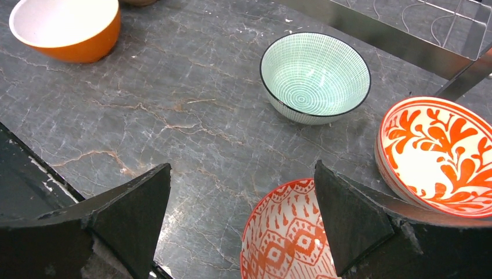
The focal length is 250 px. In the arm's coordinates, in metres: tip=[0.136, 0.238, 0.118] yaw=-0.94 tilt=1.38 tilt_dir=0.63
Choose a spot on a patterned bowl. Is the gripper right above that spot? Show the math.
Patterned bowl: at (286, 253)
Spot straight below the gripper: (241, 210)
Error right in the image ≈ 0.040 m
Error up in the image ≈ -0.039 m
Image right, in the arm's axes = (cos(yaw), sin(yaw)) = (cos(-0.94), sin(-0.94)) = (0.590, -0.808)
Image up, in the arm's axes = (-sin(yaw), cos(yaw)) = (0.808, 0.590)
Move = error right · image right + error up · image up = 0.040 · (0.590, -0.808) + (-0.039) · (0.808, 0.590) = (-0.008, -0.055) m
Target = tip + move = (0.136, 0.238) + (-0.008, -0.055) = (0.128, 0.183) m
Length of the move = √((-0.008)² + (-0.055)²) = 0.056 m
Lined up (within 0.02 m)? 0.056 ≥ 0.02, so no
